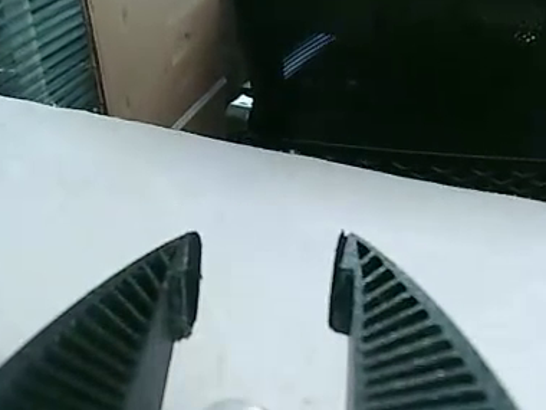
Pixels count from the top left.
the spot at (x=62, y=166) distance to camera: 47.2 centimetres.
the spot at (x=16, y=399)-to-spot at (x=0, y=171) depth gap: 37.2 centimetres.
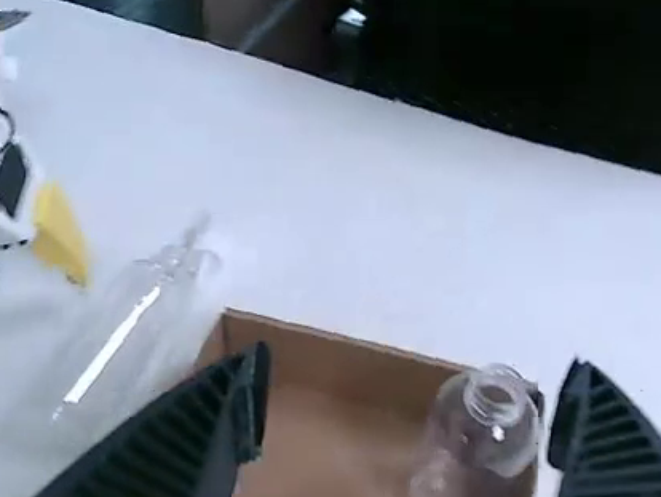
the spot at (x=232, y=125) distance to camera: 53.1 centimetres.
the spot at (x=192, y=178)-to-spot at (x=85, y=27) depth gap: 10.5 centimetres.
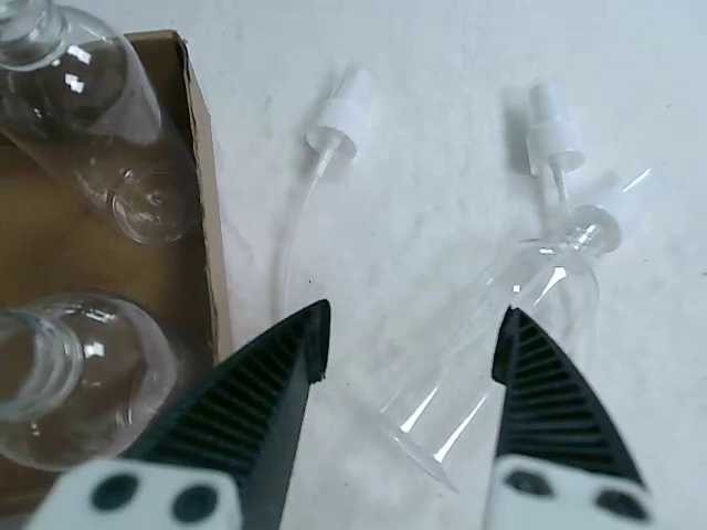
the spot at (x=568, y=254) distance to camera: 23.2 centimetres.
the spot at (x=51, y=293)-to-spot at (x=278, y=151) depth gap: 3.5 centimetres.
